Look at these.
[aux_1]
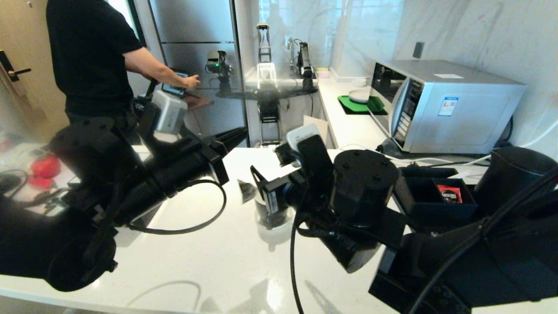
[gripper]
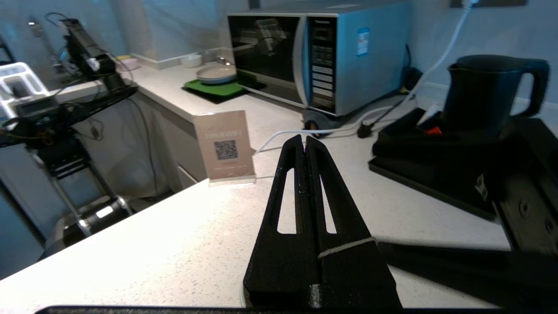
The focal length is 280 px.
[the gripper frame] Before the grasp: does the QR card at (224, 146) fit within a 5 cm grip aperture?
no
